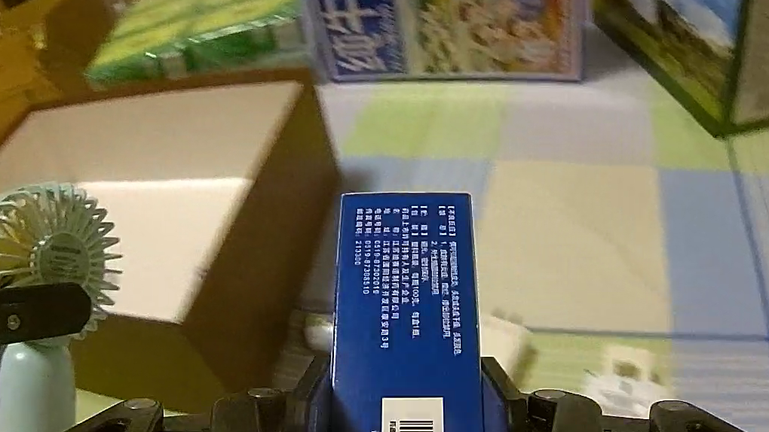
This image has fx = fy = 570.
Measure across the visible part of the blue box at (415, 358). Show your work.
True size ≈ 3.5 cm
Endpoints: (332, 358), (479, 358)
Size in the image = 479 - 332 = 147 px
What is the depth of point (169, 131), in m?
0.50
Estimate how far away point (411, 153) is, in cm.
52.4
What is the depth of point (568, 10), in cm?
50.8
